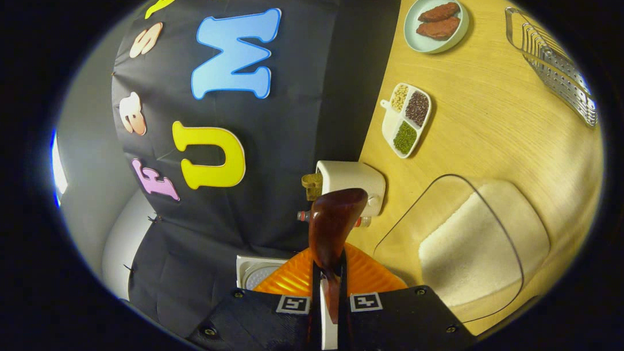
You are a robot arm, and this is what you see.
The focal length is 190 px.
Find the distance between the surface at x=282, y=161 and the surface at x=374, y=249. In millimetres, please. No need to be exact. ~459 mm.
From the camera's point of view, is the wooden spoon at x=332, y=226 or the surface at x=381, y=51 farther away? The surface at x=381, y=51.
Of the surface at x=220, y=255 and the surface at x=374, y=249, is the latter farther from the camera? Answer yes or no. No.
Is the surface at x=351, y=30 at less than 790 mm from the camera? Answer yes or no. Yes.
